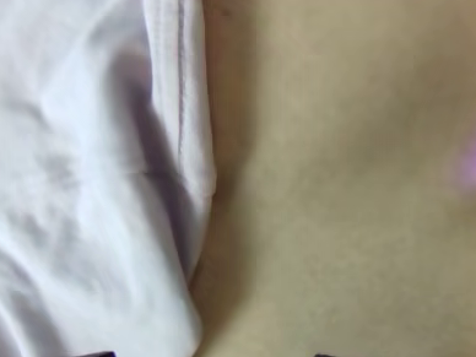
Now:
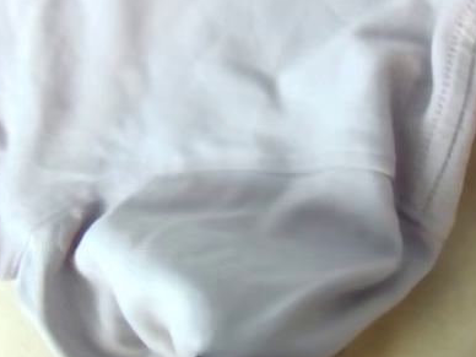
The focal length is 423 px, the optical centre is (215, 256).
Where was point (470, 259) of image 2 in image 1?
[278, 222]
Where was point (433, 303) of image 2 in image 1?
[258, 279]
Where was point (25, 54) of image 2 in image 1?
out of view
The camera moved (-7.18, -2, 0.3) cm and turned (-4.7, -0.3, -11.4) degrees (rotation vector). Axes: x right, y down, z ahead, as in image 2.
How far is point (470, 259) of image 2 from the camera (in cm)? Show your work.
Match in image 1: (278, 222)
Lens distortion: too large to triangulate
Depth ~ 14.0 cm
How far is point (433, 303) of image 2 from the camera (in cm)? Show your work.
Match in image 1: (258, 279)
Lens distortion: too large to triangulate
Depth ~ 15.3 cm
